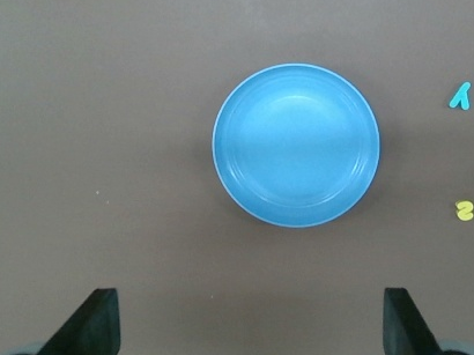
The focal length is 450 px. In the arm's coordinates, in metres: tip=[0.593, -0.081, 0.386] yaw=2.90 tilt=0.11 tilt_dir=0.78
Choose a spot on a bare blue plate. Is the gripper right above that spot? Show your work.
Bare blue plate: at (296, 143)
Spot straight below the gripper: (291, 121)
Offset right in the picture ≈ 0.005 m
Offset up in the picture ≈ -0.029 m
Picture right, in the arm's axes = (cos(yaw), sin(yaw)) = (cos(2.90), sin(2.90)) = (-0.971, 0.239)
Picture up, in the arm's axes = (-sin(yaw), cos(yaw)) = (-0.239, -0.971)
Move = offset right × picture right + offset up × picture up = 0.005 × (-0.971, 0.239) + (-0.029) × (-0.239, -0.971) = (0.002, 0.029) m
New position = tip + move = (0.593, -0.081) + (0.002, 0.029) = (0.595, -0.052) m
Distance to move = √(0.002² + 0.029²) = 0.029 m
Lined up (within 0.02 m)? 0.029 ≥ 0.02, so no
